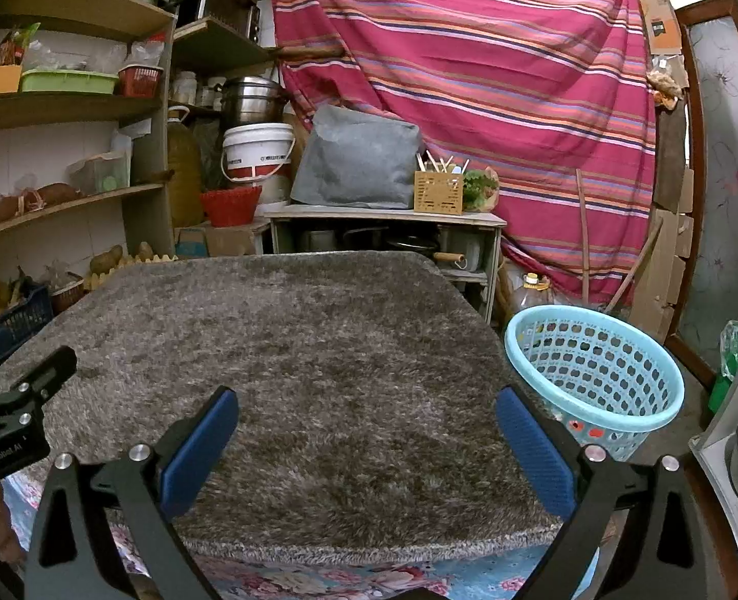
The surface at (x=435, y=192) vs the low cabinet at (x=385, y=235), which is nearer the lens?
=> The surface at (x=435, y=192), it seems.
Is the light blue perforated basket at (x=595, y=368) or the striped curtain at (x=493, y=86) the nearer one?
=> The light blue perforated basket is nearer the lens.
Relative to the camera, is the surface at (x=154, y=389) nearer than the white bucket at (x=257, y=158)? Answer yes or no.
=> Yes
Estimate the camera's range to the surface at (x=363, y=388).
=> Around 27.3 centimeters.
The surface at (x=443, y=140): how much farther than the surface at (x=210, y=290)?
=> Roughly 66.8 centimeters.
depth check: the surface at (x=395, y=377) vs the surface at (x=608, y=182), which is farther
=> The surface at (x=608, y=182) is further.
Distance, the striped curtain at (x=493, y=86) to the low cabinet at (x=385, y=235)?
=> Just about 82.3 centimeters.
